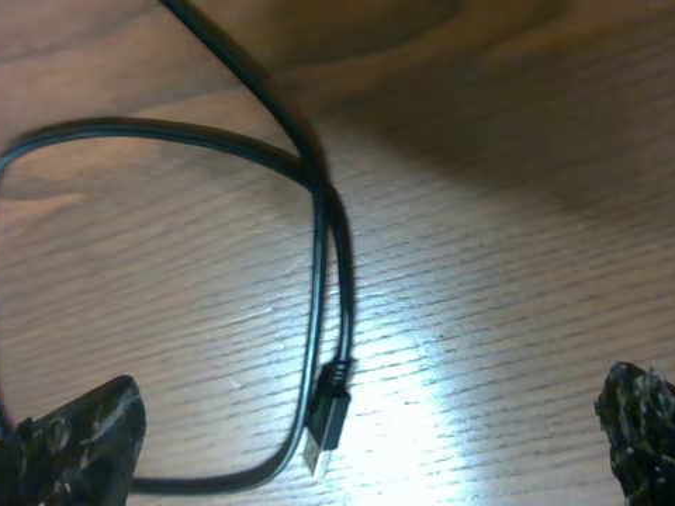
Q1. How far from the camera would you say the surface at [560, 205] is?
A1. 0.139 m

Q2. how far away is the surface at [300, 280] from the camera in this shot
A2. 0.159 m

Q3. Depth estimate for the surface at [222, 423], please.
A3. 0.178 m

